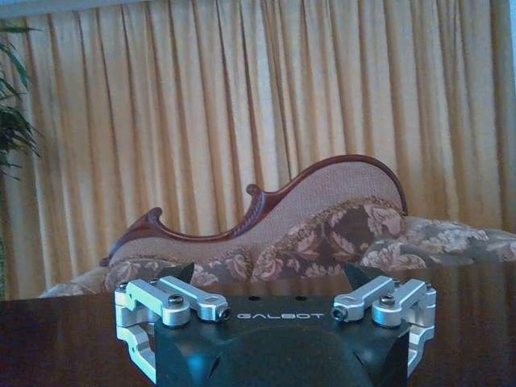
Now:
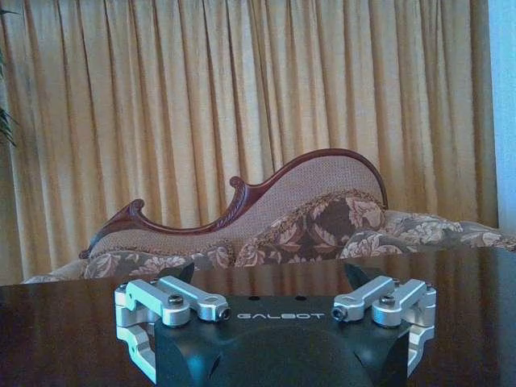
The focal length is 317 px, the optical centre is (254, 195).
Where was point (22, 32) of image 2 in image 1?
[46, 48]
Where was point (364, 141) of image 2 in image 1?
[381, 146]
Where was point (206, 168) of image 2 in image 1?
[223, 175]
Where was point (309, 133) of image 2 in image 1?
[325, 139]
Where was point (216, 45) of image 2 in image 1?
[231, 54]
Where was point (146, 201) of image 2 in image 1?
[164, 209]
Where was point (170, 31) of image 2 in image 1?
[186, 41]
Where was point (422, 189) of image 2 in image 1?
[442, 194]
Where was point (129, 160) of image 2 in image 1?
[147, 168]
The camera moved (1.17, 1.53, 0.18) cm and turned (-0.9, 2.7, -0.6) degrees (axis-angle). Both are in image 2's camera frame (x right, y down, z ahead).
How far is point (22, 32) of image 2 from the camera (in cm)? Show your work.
In image 1: (46, 48)
Lens distortion: small
Without the rotation = (46, 48) rotated by (0.9, -2.7, 0.6) degrees = (24, 35)
Parallax in y = 35 − 32 = 3 px, too small to triangulate
Depth by eye ≈ 219.5 cm
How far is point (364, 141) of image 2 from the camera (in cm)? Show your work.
In image 1: (381, 146)
Lens distortion: small
Without the rotation = (381, 146) rotated by (0.9, -2.7, 0.6) degrees = (365, 143)
Parallax in y = 143 − 141 = 2 px, too small to triangulate
Depth by eye ≈ 224.4 cm
